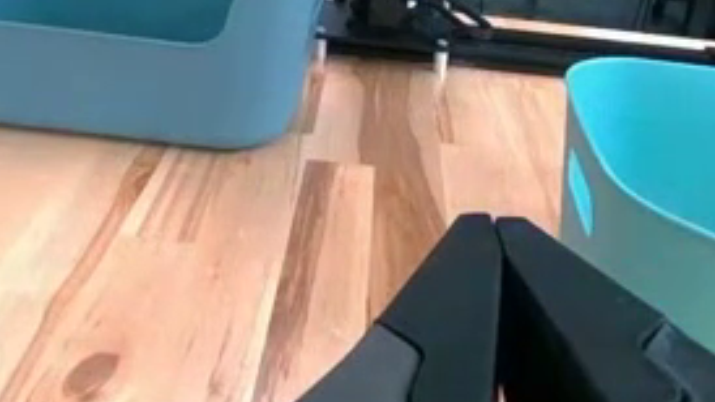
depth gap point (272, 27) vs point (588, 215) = 17 cm
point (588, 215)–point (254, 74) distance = 26 cm
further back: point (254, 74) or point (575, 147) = point (254, 74)
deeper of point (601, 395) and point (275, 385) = point (275, 385)
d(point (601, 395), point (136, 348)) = 34 cm
